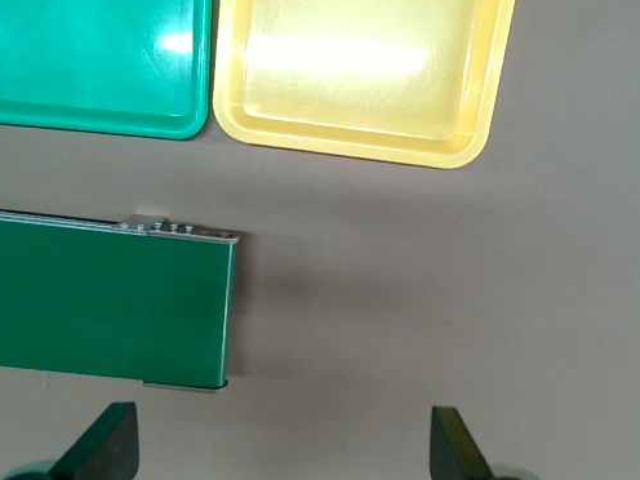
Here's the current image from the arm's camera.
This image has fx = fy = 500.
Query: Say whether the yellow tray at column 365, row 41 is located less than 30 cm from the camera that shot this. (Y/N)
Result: N.
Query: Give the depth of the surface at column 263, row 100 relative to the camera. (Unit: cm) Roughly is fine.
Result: 50
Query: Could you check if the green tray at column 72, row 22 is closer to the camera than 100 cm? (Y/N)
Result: Y.
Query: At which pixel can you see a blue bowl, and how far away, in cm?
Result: Not in view.
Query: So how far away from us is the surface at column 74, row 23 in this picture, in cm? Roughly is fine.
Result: 48
